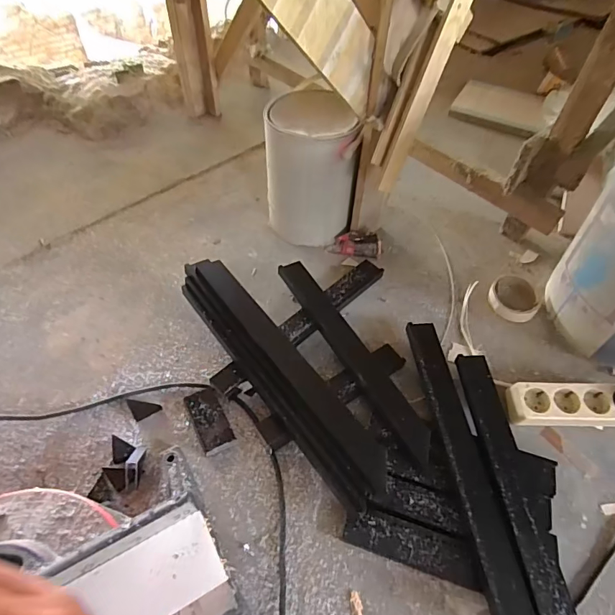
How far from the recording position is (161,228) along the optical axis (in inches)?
34.90

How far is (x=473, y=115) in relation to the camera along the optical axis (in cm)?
117.6

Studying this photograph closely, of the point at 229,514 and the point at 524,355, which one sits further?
the point at 524,355

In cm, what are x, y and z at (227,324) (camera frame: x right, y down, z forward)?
(-12.2, 2.6, 66.5)

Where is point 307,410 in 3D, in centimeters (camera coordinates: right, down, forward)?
(0.0, 13.6, 57.8)

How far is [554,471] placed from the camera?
0.601 meters

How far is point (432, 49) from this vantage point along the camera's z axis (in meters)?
0.600

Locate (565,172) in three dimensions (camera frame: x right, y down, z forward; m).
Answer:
(0.438, -0.229, 0.743)

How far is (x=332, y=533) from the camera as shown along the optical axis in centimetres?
56.1

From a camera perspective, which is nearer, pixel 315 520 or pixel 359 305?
pixel 315 520

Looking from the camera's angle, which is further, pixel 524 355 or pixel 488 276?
pixel 488 276

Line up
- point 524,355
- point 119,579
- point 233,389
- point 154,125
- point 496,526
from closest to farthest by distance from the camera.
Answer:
point 119,579 < point 496,526 < point 233,389 < point 524,355 < point 154,125

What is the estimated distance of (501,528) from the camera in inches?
21.11

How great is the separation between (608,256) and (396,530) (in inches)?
18.97

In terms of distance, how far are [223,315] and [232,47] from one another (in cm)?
64.2

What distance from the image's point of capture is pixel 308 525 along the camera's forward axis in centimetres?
56.4

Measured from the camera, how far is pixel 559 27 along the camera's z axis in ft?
4.774

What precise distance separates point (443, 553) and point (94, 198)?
90.4 cm

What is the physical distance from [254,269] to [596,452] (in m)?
0.624

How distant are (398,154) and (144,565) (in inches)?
24.59

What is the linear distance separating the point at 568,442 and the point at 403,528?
28.9 cm

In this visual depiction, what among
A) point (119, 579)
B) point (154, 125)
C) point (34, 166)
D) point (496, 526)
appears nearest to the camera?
point (119, 579)

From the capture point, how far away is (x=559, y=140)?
0.730 m
